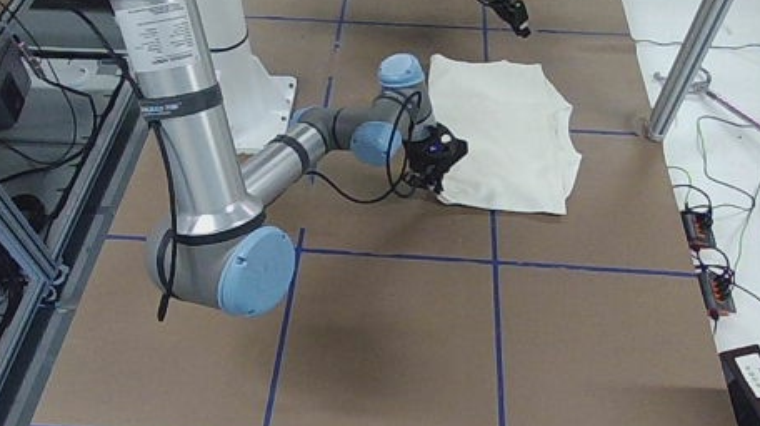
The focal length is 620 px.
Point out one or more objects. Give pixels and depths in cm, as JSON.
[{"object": "cream long-sleeve cat shirt", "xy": [515, 128], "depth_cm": 146.2}]
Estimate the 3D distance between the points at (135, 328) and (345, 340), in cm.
39.5
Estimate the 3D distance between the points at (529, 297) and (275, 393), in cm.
51.4
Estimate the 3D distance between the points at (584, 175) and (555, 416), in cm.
59.4
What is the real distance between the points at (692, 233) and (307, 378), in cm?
91.4
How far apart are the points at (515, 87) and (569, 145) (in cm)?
22.5
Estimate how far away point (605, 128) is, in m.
1.476
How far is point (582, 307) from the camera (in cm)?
118.3
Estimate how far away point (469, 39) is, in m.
1.688
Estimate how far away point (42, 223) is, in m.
2.198
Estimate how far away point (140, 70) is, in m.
0.653
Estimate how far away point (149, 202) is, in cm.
132.9
